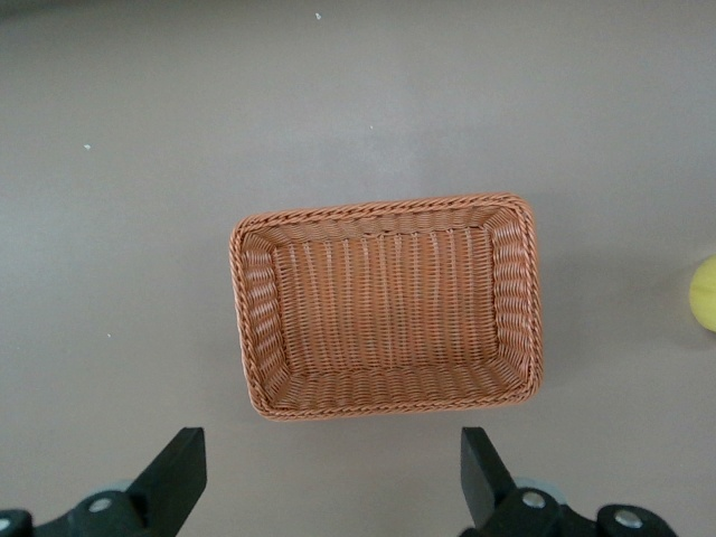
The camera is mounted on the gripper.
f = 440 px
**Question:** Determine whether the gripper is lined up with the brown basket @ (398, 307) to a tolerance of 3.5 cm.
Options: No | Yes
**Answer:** No

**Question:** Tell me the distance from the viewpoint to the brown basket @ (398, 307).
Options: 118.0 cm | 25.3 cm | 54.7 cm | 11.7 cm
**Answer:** 54.7 cm

